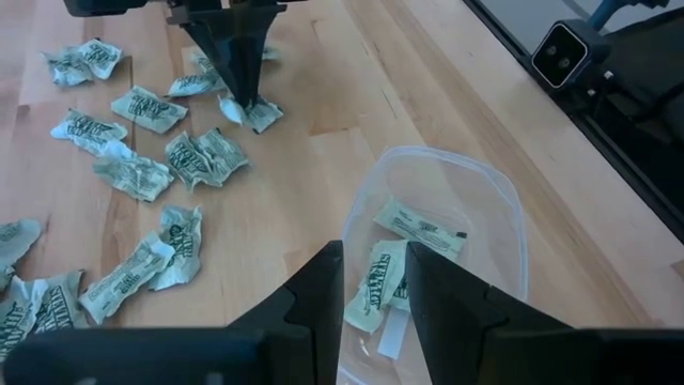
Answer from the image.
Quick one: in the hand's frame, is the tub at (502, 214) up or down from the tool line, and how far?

1.7 in down

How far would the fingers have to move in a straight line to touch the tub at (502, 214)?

7.0 in

